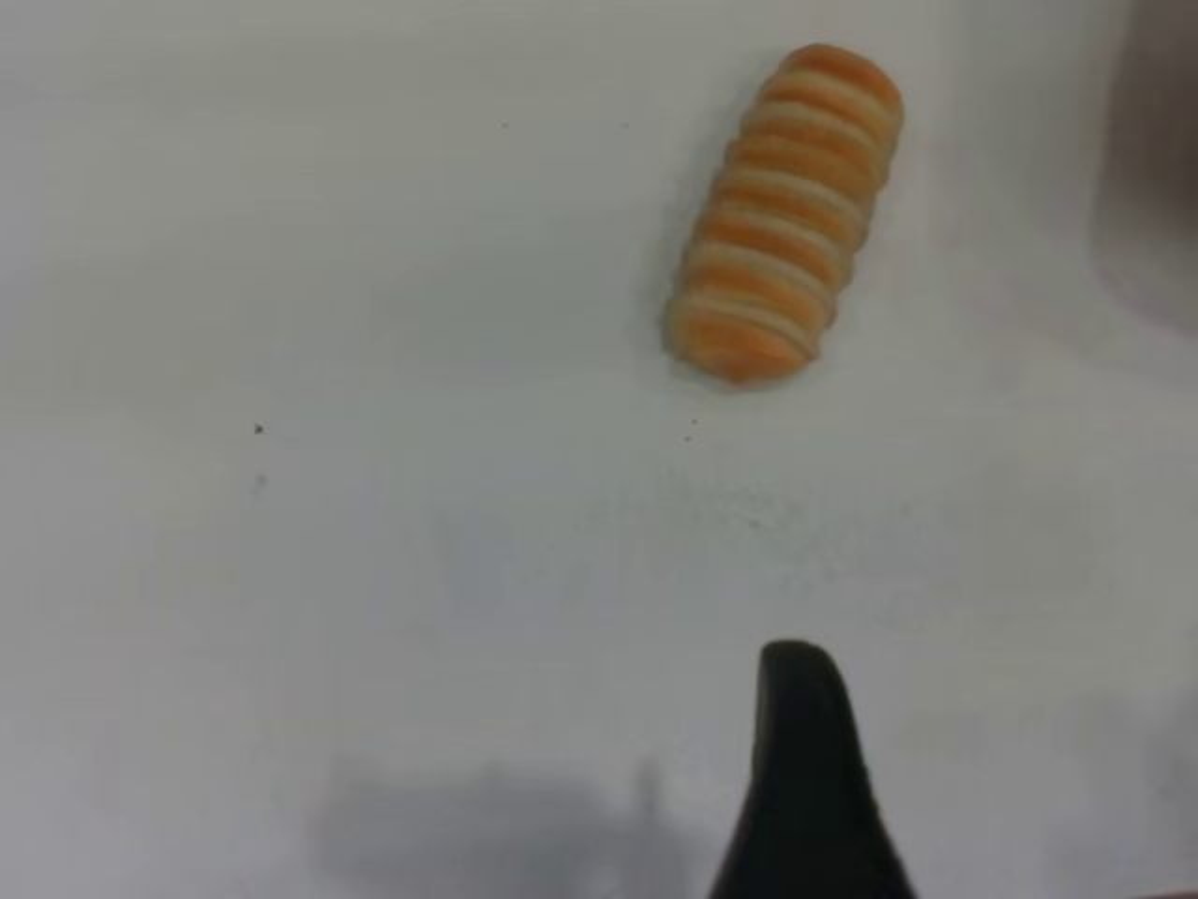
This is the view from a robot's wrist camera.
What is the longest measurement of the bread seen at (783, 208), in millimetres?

148 mm

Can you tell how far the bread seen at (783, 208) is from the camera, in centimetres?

44.7 cm

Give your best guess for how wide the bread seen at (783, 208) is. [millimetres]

66 mm

